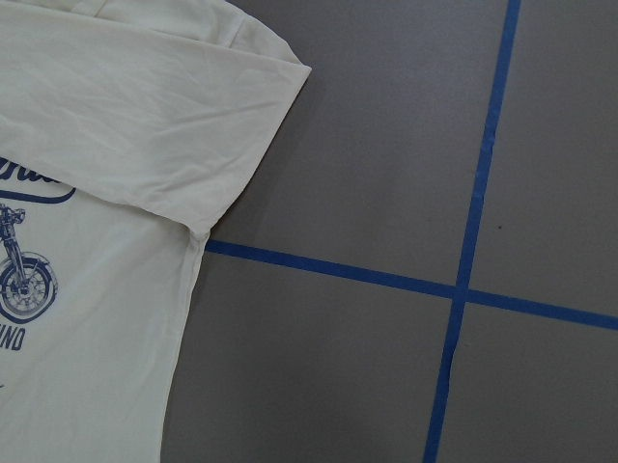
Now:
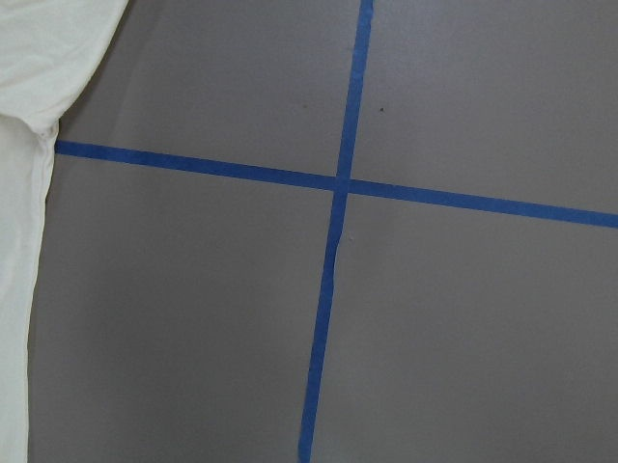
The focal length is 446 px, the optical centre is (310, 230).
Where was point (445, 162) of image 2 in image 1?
[557, 278]
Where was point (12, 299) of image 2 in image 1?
[154, 381]
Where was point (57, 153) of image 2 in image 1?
[206, 251]
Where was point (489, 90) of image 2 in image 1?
[598, 214]
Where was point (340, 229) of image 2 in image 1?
[457, 335]
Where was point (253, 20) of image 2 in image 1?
[386, 142]
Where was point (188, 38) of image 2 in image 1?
[328, 155]
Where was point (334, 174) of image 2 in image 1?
[454, 283]
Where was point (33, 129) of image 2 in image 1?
[194, 233]
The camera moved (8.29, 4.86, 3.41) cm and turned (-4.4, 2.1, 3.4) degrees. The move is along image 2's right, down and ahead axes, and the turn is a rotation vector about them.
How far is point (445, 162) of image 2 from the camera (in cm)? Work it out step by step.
Match in image 1: (557, 278)
Lens distortion: small
Without the rotation = (557, 278) rotated by (4.4, -2.1, -3.4) degrees = (536, 229)
Shift in x = 536 − 445 = 91 px
Pixels from centre = 536 − 310 = 226 px
Depth = (focal length × move right − pixels from centre × move ahead) ÷ shift = (446 × 8.29 − 226 × 3.41) ÷ 91 = (3697.34 − 770.66) ÷ 91 = 2926.68 ÷ 91 = 32.2 cm
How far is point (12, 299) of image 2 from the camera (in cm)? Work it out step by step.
Match in image 1: (154, 381)
Lens distortion: small
Without the rotation = (154, 381) rotated by (4.4, -2.1, -3.4) degrees = (148, 355)
Shift in x = 148 − 12 = 136 px
Pixels from centre = 148 − 310 = -162 px
Depth = (focal length × move right − pixels from centre × move ahead) ÷ shift = (446 × 8.29 − (-162) × 3.41) ÷ 136 = (3697.34 − (-552.42)) ÷ 136 = 4249.76 ÷ 136 = 31.2 cm
